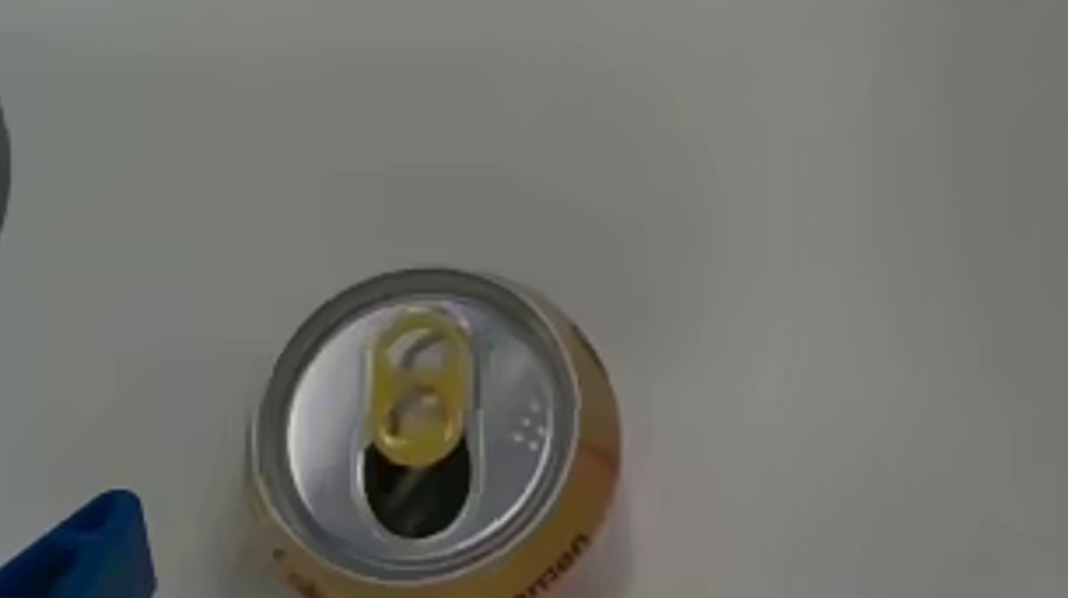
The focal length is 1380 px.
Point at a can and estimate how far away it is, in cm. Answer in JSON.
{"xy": [404, 452], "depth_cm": 22.7}
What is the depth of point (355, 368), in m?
0.23
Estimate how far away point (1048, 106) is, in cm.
39.8
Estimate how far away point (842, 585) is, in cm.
33.4
